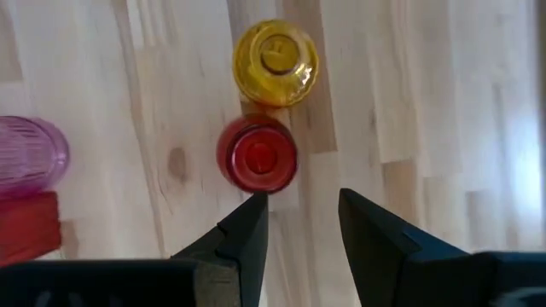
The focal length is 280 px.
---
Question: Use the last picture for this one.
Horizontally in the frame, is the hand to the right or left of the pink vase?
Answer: right

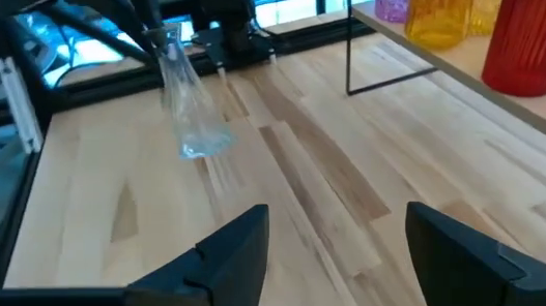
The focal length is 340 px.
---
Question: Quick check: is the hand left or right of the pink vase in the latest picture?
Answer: left

